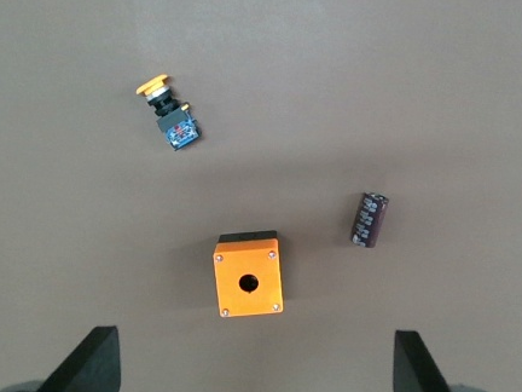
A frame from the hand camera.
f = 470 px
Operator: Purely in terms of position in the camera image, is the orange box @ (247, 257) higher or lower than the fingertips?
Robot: The orange box @ (247, 257) is higher in the camera image.
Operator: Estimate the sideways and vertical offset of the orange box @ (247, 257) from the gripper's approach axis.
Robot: To center the orange box @ (247, 257) on the tool axis, the gripper moves 3.5cm to the left and 7.6cm down.
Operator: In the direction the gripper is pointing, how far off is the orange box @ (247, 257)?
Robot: In the pointing direction, the distance still to close between the jaws and the orange box @ (247, 257) is 35.0cm.
